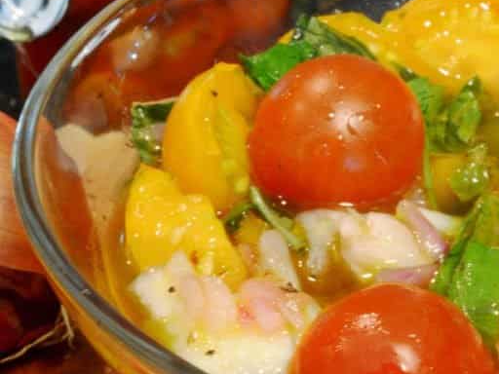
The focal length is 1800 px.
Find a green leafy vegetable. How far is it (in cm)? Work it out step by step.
Location: (484, 266)
Edge pixels: (477, 328), (495, 195)
Apparent span = √((495 - 477)² + (328 - 195)²) = 134 px
Physical span ≈ 2.3 cm
Distance = focal length · physical span / apparent span = 1800 · 2.3 / 134 = 30.9 cm
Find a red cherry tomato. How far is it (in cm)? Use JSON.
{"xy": [395, 362], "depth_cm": 27.4}
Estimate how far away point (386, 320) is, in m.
0.279
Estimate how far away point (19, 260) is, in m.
0.328
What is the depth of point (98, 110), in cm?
33.0
